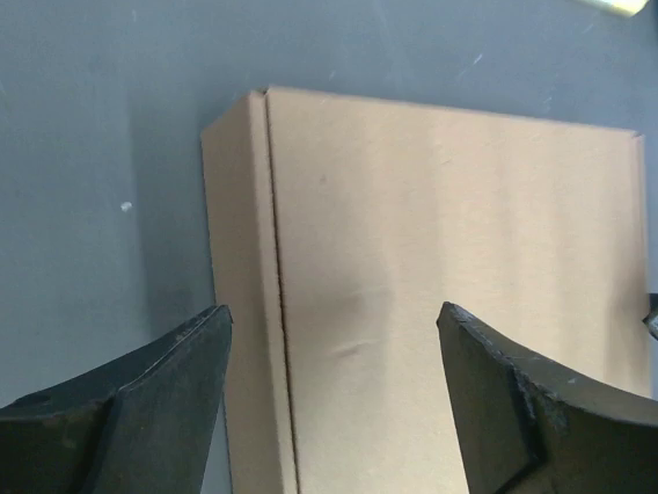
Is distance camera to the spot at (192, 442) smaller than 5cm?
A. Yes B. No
B
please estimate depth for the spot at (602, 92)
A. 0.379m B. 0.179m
A
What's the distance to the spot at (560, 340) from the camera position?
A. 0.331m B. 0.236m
B
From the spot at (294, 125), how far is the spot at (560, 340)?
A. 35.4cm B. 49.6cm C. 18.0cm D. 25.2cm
C
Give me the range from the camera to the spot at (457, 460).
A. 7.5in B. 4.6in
A
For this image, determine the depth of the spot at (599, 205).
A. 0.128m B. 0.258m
B
